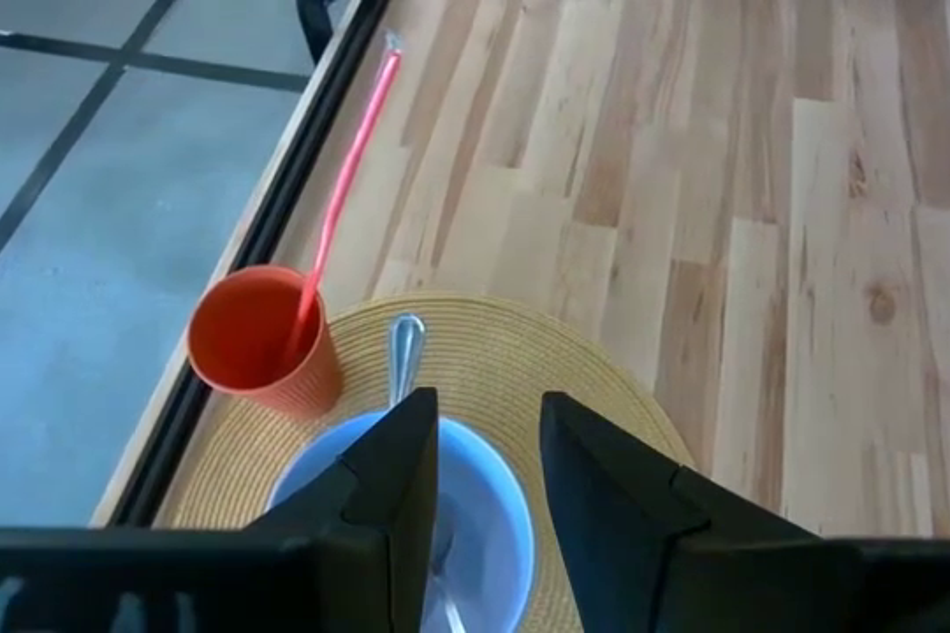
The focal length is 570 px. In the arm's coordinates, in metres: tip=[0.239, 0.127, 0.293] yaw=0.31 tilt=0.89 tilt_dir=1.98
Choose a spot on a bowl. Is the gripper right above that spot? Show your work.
Bowl: at (479, 510)
Spot straight below the gripper: (518, 575)
Gap right in the picture ≈ -0.022 m
Gap up in the picture ≈ 0.042 m
Picture right, in the arm's axes = (cos(yaw), sin(yaw)) = (cos(0.31), sin(0.31)) = (0.952, 0.305)
Picture up, in the arm's axes = (-sin(yaw), cos(yaw)) = (-0.305, 0.952)
Move = gap right × picture right + gap up × picture up = -0.022 × (0.952, 0.305) + 0.042 × (-0.305, 0.952) = (-0.034, 0.033) m
Goal = tip + move = (0.239, 0.127) + (-0.034, 0.033) = (0.205, 0.160) m
Distance to move = √((-0.034)² + 0.033²) = 0.047 m
Lined up (within 0.02 m)? 0.047 ≥ 0.02, so no
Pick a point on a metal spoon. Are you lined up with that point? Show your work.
Metal spoon: at (405, 352)
Spot straight below the gripper: (518, 575)
Gap right in the picture ≈ -0.057 m
Gap up in the picture ≈ 0.116 m
Picture right, in the arm's axes = (cos(yaw), sin(yaw)) = (cos(0.31), sin(0.31)) = (0.952, 0.305)
Picture up, in the arm's axes = (-sin(yaw), cos(yaw)) = (-0.305, 0.952)
Move = gap right × picture right + gap up × picture up = -0.057 × (0.952, 0.305) + 0.116 × (-0.305, 0.952) = (-0.090, 0.093) m
Goal = tip + move = (0.239, 0.127) + (-0.090, 0.093) = (0.149, 0.220) m
Distance to move = √((-0.090)² + 0.093²) = 0.129 m
Lined up (within 0.02 m)? 0.129 ≥ 0.02, so no
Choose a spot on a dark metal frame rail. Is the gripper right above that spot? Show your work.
Dark metal frame rail: at (261, 229)
Spot straight below the gripper: (518, 575)
Gap right in the picture ≈ -0.200 m
Gap up in the picture ≈ 0.276 m
Picture right, in the arm's axes = (cos(yaw), sin(yaw)) = (cos(0.31), sin(0.31)) = (0.952, 0.305)
Picture up, in the arm's axes = (-sin(yaw), cos(yaw)) = (-0.305, 0.952)
Move = gap right × picture right + gap up × picture up = -0.200 × (0.952, 0.305) + 0.276 × (-0.305, 0.952) = (-0.275, 0.202) m
Goal = tip + move = (0.239, 0.127) + (-0.275, 0.202) = (-0.036, 0.329) m
Distance to move = √((-0.275)² + 0.202²) = 0.341 m
Lined up (within 0.02 m)? 0.341 ≥ 0.02, so no
